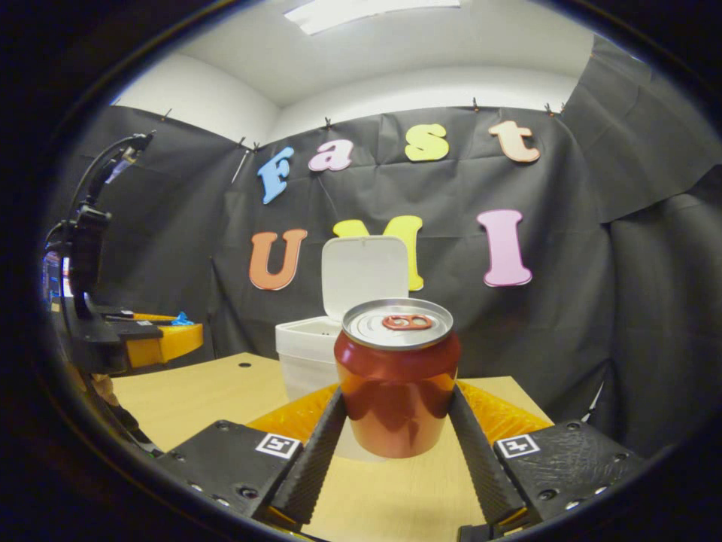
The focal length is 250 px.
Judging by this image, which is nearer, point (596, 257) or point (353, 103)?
point (596, 257)

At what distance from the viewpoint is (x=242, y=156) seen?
1306 millimetres

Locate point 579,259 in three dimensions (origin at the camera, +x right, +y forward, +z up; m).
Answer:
(0.723, 0.553, 0.055)

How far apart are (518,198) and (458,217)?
0.24 metres

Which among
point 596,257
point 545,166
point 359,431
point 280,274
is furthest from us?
point 280,274

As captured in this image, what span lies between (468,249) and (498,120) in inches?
30.53

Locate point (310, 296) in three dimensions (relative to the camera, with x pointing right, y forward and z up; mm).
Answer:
(-206, 942, -115)

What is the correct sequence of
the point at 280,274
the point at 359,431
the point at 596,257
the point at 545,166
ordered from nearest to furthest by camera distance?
the point at 359,431
the point at 596,257
the point at 545,166
the point at 280,274

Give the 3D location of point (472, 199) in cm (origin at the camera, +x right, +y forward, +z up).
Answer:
(40.1, 77.9, 30.8)

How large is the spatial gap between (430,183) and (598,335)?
36.14 inches

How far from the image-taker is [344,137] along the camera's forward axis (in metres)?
1.08

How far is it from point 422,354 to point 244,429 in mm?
86

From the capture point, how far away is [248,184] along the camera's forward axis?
1.22 metres

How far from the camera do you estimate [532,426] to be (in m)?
0.06

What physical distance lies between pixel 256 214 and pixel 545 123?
1.51 metres

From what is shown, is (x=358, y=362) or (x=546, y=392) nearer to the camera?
(x=358, y=362)

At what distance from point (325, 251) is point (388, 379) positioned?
1.518 feet

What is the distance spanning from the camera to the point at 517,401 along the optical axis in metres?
0.46

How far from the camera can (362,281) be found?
1.652 ft

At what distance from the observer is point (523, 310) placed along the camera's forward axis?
639mm

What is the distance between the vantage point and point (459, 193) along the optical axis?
80.6 cm

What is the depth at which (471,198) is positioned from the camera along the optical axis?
0.78m
